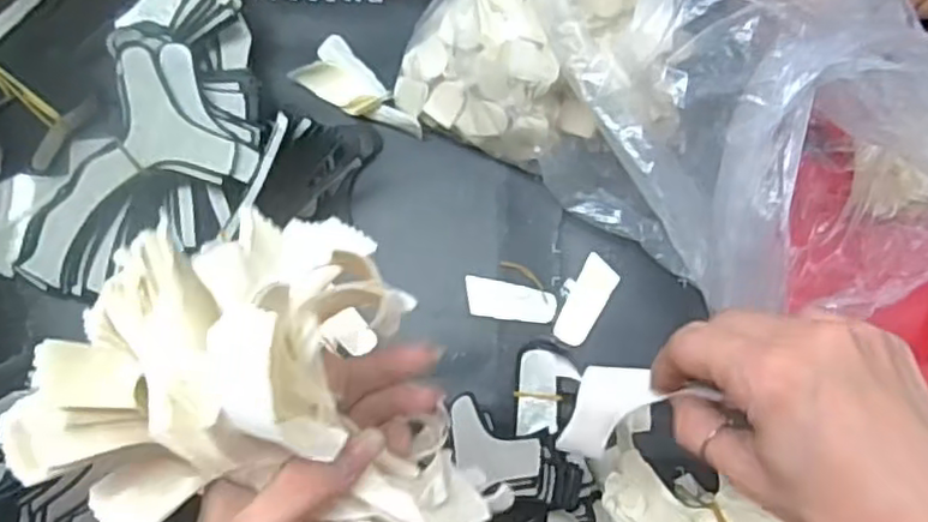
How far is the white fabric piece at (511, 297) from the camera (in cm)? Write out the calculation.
Edges: (465, 295), (556, 309)
True span ≈ 7.0 cm
Apparent span = √((556 − 465)² + (309 − 295)²) = 92 px
Focal length ≈ 780 px
Depth = focal length × true span / apparent span = 780 × 7.0 / 92 = 59.3 cm
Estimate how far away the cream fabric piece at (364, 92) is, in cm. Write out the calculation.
Edges: (322, 41), (420, 138)
True span ≈ 10.4 cm
Apparent span = √((420 − 322)² + (138 − 41)²) = 138 px
Depth = focal length × true span / apparent span = 780 × 10.4 / 138 = 58.8 cm
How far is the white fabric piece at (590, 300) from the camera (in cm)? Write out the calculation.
Edges: (605, 261), (559, 342)
True span ≈ 7.1 cm
Apparent span = √((605 − 559)² + (342 − 261)²) = 93 px
Depth = focal length × true span / apparent span = 780 × 7.1 / 93 = 59.5 cm
